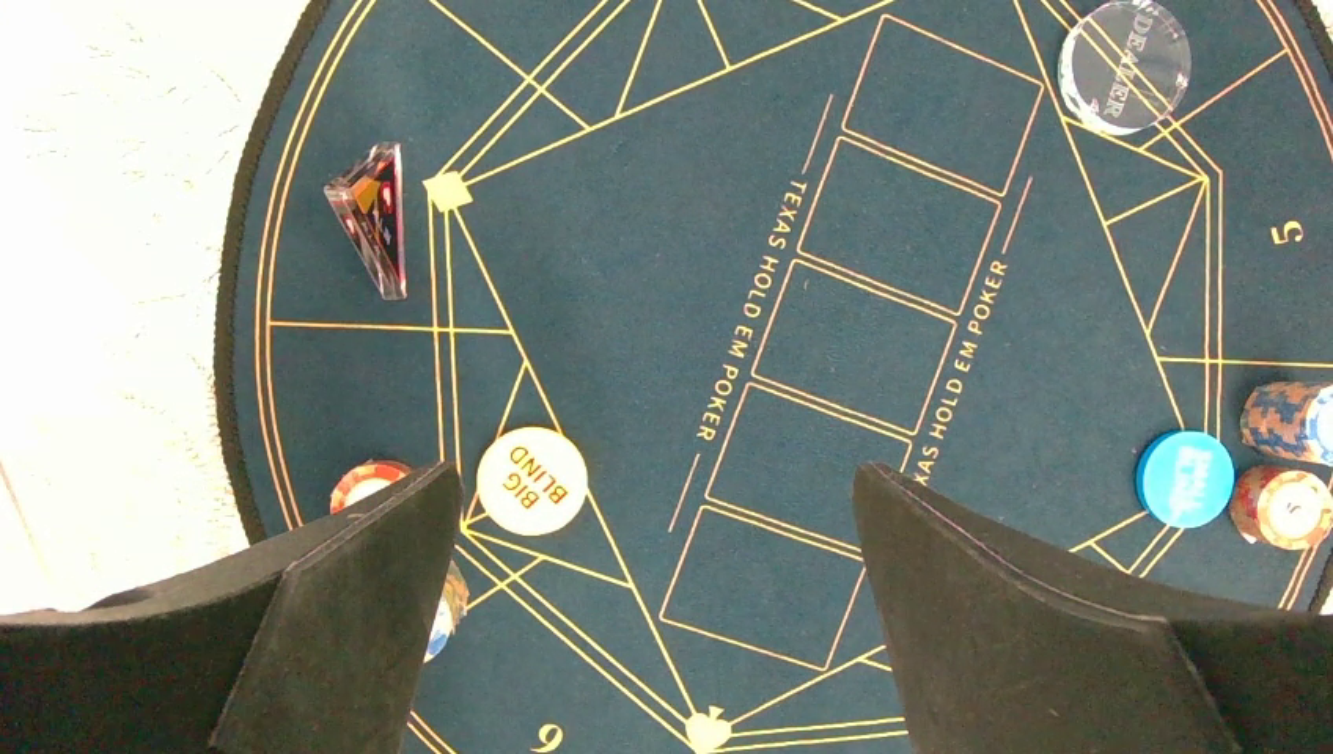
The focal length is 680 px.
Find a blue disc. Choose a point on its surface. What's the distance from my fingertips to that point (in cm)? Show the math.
Where the fingertips would meet: at (659, 469), depth ~ 14.9 cm
Blue disc: at (1184, 478), depth ~ 34.2 cm
Ahead = object depth - fingertip depth = 34.2 - 14.9 = 19.3 cm
Right of the fingertips ~ 26.5 cm
Down from the fingertips ~ 2.9 cm
Total distance = sqrt(ahead**2 + right**2 + down**2) = sqrt(19.3**2 + 26.5**2 + 2.9**2) = 32.9 cm
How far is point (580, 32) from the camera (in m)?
0.310
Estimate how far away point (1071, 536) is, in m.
0.344
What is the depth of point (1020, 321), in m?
0.336
